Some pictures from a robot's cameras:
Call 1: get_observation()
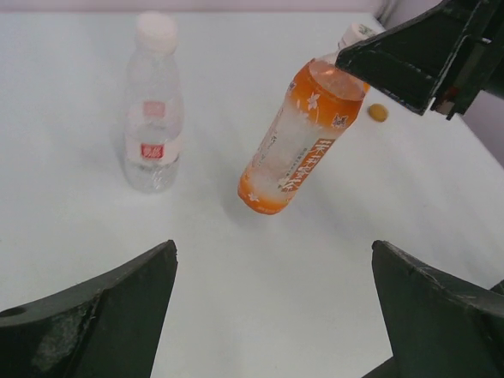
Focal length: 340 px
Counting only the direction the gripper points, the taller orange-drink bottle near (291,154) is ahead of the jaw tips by seventeen centimetres.
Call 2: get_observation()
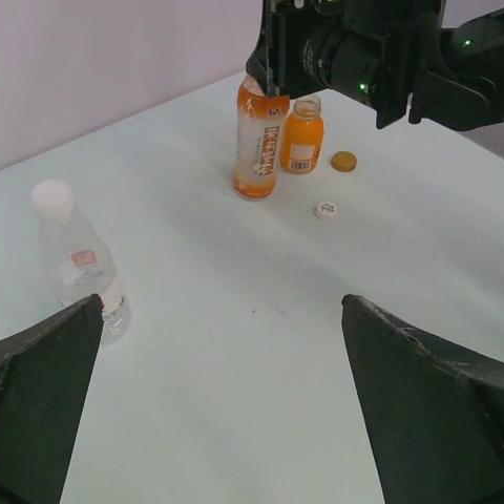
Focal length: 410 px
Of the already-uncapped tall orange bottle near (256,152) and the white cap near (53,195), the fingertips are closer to the white cap.
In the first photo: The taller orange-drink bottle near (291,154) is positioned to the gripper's right.
